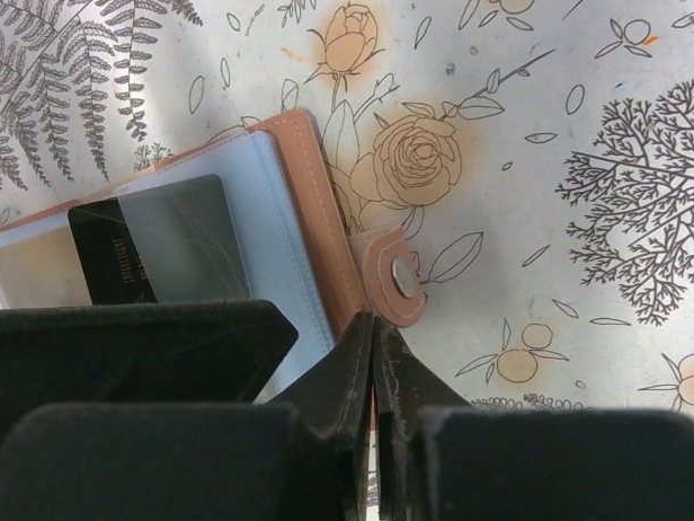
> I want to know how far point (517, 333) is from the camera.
Approx. 13.9 centimeters
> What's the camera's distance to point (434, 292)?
Approx. 14.6 centimeters
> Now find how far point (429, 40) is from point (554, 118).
Approx. 4.0 centimeters
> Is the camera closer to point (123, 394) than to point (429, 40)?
Yes
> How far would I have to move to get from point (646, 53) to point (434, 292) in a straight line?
Approx. 8.3 centimeters
